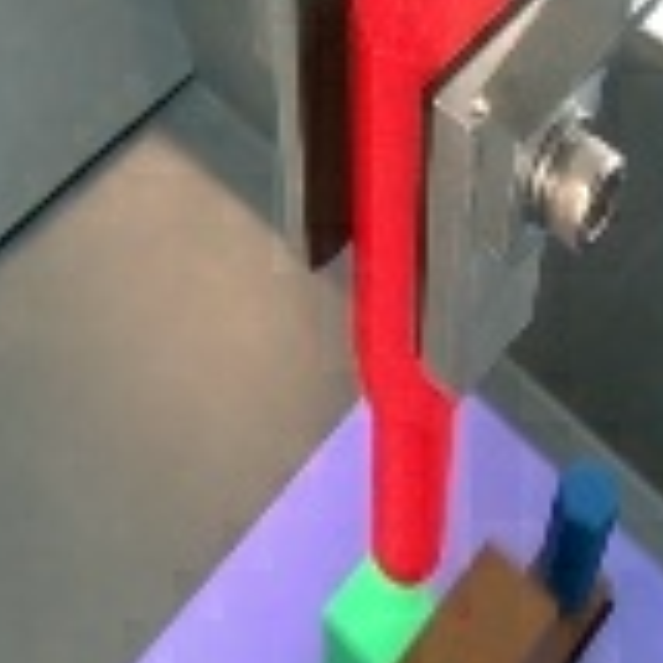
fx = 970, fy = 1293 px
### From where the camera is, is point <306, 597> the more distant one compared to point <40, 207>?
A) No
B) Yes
A

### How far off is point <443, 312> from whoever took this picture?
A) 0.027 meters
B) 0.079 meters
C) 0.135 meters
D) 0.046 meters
C

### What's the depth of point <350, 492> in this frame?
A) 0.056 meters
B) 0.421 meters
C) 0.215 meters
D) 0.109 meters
B

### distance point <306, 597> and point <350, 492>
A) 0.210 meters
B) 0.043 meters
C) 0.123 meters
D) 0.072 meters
B

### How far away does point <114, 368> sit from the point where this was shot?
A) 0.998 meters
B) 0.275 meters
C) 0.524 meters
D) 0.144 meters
C

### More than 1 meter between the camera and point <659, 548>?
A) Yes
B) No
B

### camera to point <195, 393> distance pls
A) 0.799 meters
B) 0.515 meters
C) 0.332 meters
B

